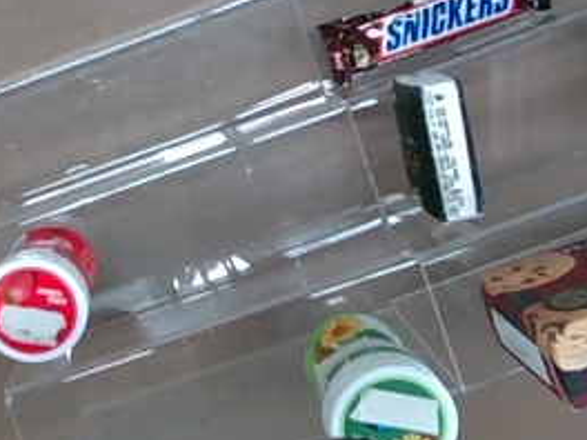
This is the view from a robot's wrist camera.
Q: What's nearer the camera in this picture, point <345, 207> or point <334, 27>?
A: point <334, 27>
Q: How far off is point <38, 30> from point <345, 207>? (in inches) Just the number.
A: 9.2
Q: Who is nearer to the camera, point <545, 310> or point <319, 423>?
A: point <545, 310>
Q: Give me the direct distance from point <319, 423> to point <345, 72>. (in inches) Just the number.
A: 7.9
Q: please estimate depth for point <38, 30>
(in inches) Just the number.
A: 21.6
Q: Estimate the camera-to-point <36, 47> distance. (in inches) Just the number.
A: 21.6
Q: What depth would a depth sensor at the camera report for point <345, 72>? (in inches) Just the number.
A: 19.8
